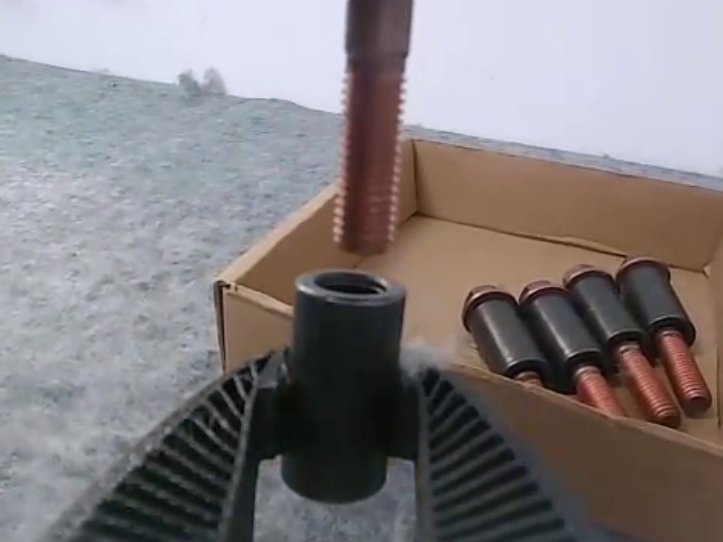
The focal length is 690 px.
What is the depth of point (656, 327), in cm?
30.6
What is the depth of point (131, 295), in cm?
33.4
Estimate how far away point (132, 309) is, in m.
0.323
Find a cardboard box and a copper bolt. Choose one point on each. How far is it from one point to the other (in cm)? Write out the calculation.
Cardboard box: at (485, 215), depth: about 41.4 cm
Copper bolt: at (691, 387), depth: about 27.7 cm
Offset across the image: about 9.3 cm
Depth offset = 41.4 - 27.7 = 13.7 cm
Distance = sqrt(offset across the image^2 + depth offset^2) = sqrt(9.3^2 + 13.7^2) = 16.6 cm
